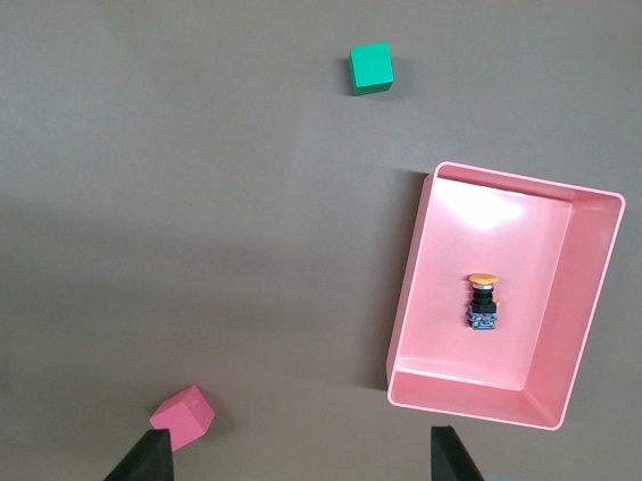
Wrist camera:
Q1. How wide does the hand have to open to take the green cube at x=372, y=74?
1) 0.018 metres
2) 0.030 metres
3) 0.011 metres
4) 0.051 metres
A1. 4

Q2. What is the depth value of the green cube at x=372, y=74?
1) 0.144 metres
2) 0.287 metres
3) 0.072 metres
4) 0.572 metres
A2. 4

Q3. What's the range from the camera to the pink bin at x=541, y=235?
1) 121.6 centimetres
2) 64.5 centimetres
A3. 2

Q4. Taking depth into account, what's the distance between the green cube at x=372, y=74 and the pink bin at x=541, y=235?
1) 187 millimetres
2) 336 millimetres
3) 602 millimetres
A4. 2

